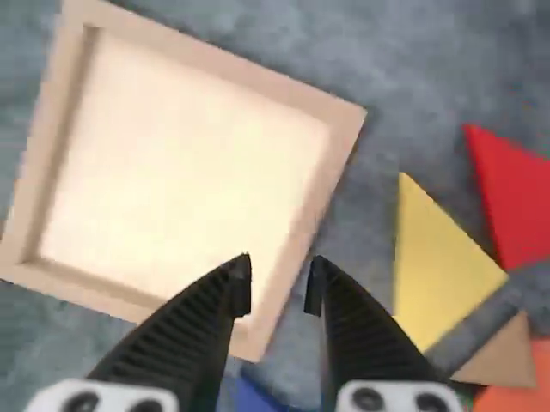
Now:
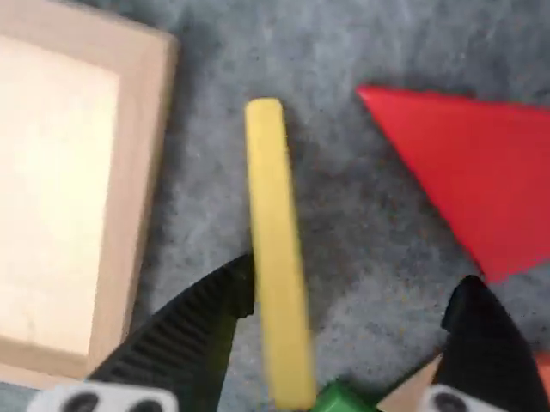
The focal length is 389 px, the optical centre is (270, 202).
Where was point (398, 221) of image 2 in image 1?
[479, 224]
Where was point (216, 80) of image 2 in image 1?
[378, 132]
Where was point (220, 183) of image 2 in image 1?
[371, 194]
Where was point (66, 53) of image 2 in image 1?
[310, 112]
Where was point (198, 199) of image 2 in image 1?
[355, 205]
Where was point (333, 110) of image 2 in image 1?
[443, 152]
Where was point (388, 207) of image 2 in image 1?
[474, 214]
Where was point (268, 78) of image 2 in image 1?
[408, 133]
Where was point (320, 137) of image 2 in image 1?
[435, 168]
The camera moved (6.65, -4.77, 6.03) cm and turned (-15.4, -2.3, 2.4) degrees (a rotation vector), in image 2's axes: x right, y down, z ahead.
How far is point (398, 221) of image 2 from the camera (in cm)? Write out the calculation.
Same point in image 1: (479, 224)
Lens distortion: small
Without the rotation = (479, 224) rotated by (15.4, 2.3, -2.4) degrees = (504, 108)
Parallax in y = 108 - 221 = -113 px
Pixels from centre = 108 - 202 = -94 px
Depth = (focal length * move down - pixels from centre * move ahead) / parallax = (389 * (-4.77) - (-94) * 6.03) / (-113) = (-1855.53 - (-566.82)) / (-113) = -1288.71 / (-113) = 11.4 cm
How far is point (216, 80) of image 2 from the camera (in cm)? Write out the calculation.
Same point in image 1: (378, 132)
Lens distortion: small
Without the rotation = (378, 132) rotated by (15.4, 2.3, -2.4) degrees = (400, 8)
Parallax in x = 400 - 216 = 184 px
Pixels from centre = 400 - 270 = 130 px
Depth = (focal length * move right - pixels from centre * move ahead) / parallax = (389 * 6.65 - 130 * 6.03) / 184 = (2586.85 - 783.9) / 184 = 1802.95 / 184 = 9.8 cm
